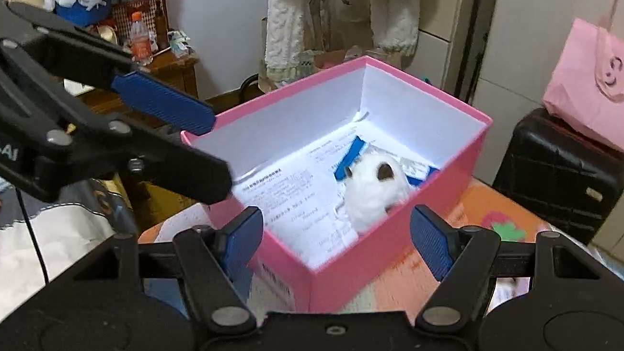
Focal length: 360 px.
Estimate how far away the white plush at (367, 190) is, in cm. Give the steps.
Physical span ≈ 7.2 cm
Edge pixels: (345, 207), (400, 165)
Apparent span = √((400 - 345)² + (207 - 165)²) = 69 px
Distance from the camera = focal length × physical span / apparent span = 360 × 7.2 / 69 = 37.6 cm
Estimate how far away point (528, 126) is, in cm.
84.5
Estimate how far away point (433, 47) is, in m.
1.293
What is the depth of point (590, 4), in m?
0.736
